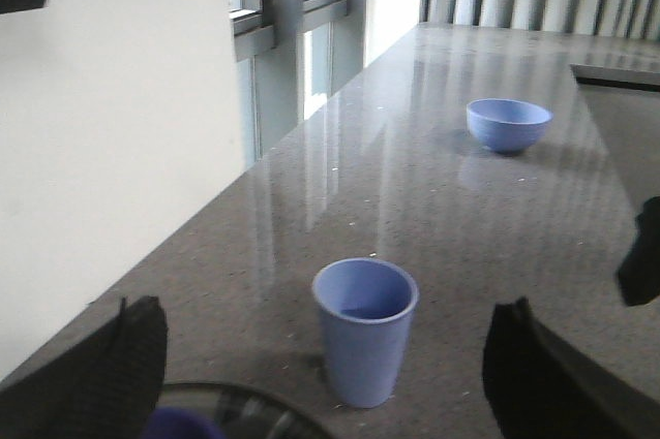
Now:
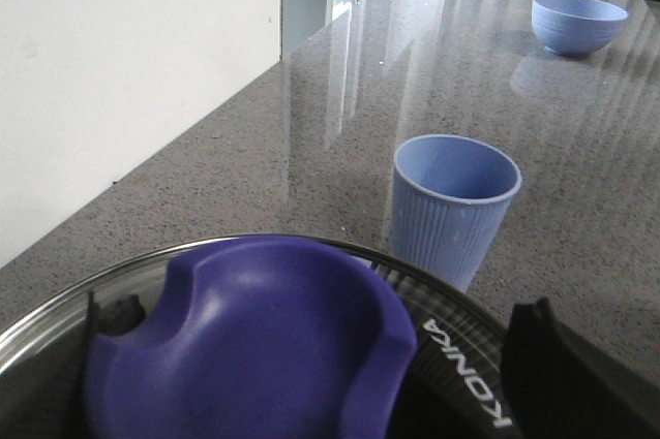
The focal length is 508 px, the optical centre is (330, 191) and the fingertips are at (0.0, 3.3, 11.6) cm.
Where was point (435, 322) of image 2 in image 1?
out of view
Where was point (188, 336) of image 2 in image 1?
out of view
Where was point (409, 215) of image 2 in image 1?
[329, 330]
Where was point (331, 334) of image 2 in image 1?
out of view
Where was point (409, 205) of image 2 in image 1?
[327, 322]
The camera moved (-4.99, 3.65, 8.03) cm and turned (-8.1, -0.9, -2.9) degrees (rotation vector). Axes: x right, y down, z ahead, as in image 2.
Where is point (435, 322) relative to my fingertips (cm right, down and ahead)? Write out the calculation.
Match in image 1: out of view, so can't triangulate
Estimated depth ≈ 15.9 cm
Right of the camera = (x − centre x) × depth ÷ focal length = (435 − 330) × 15.9 ÷ 508 = 3.3 cm
Down from the camera = (y − centre y) × depth ÷ focal length = (322 − 191) × 15.9 ÷ 508 = 4.1 cm
From the fingertips = (right, down, depth) − fingertips = (3.3, 4.1, 15.9) − (0.0, 3.3, 11.6) = (3.3, 0.8, 4.3) cm
Would closing now pinch that exact spot? no
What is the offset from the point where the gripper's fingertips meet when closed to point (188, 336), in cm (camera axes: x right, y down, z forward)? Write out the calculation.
Match in image 1: out of view, so can't triangulate
Estimated depth ≈ 10.1 cm
Right of the camera = (x − centre x) × depth ÷ focal length = (188 − 330) × 10.1 ÷ 508 = -2.8 cm
Down from the camera = (y − centre y) × depth ÷ focal length = (336 − 191) × 10.1 ÷ 508 = 2.9 cm
From the fingertips = (right, down, depth) − fingertips = (-2.8, 2.9, 10.1) − (0.0, 3.3, 11.6) = (-2.8, -0.4, -1.5) cm
Would closing now pinch that exact spot? maybe
